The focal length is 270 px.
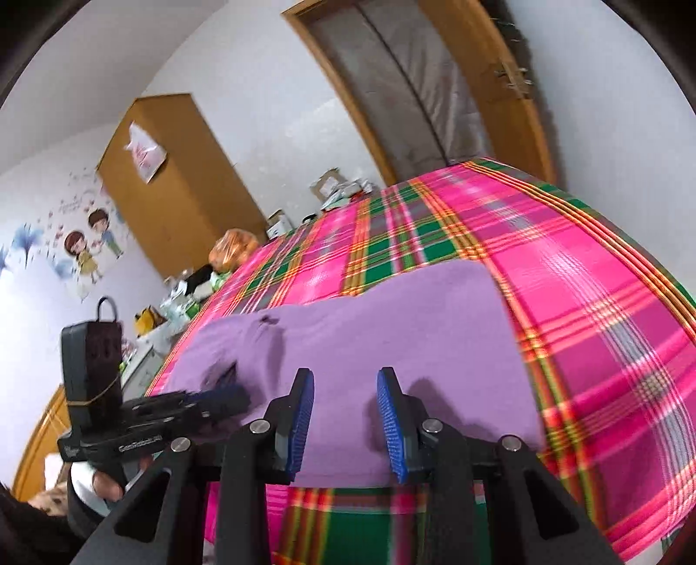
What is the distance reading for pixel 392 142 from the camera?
1.624 meters

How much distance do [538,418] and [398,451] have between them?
0.082 meters

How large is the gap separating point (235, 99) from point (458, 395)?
6.992 feet

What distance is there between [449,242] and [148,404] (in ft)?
1.123

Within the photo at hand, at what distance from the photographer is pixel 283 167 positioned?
1664 millimetres

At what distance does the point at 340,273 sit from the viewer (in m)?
0.365

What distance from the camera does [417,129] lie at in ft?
5.025

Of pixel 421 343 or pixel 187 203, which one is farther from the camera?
pixel 187 203

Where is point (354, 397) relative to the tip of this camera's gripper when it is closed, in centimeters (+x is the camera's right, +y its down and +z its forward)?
(0.5, 2.5, 4.3)

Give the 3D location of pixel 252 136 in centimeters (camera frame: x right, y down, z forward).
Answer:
(-65.0, -120.0, 154.3)

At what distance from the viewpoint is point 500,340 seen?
0.467 ft

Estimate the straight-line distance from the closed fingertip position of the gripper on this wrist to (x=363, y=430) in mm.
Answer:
47

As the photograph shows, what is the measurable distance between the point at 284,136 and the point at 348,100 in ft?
1.642

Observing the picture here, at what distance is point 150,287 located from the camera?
1692 mm

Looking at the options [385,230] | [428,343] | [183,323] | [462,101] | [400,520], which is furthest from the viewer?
[462,101]

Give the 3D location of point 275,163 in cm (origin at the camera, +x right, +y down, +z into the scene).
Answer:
(-48.7, -100.3, 165.3)

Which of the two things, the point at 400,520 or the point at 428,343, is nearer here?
the point at 400,520

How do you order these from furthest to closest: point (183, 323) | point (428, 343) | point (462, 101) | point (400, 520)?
point (462, 101) → point (183, 323) → point (428, 343) → point (400, 520)

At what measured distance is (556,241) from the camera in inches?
7.67

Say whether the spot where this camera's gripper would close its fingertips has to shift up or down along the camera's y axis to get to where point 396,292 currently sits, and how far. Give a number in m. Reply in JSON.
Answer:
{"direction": "up", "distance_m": 0.047}

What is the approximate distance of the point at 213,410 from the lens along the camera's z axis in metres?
0.186

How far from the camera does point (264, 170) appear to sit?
1696 millimetres

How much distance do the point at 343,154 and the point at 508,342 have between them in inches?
67.80

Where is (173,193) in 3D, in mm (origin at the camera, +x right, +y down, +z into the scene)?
(-1057, -694, 1306)

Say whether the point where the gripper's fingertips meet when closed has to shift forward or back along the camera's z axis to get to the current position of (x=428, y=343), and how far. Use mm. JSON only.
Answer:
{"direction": "forward", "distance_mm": 44}

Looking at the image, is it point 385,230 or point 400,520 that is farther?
point 385,230

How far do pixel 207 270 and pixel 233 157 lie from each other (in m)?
0.983
